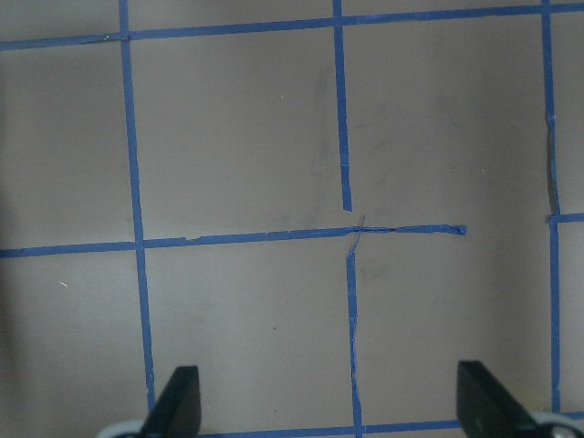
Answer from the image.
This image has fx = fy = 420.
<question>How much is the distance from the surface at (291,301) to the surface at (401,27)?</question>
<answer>338 millimetres</answer>
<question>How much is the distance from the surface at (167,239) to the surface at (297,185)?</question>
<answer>164 millimetres</answer>
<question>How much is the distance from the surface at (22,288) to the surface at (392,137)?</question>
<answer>470 millimetres</answer>
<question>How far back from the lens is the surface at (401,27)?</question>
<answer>479 millimetres</answer>
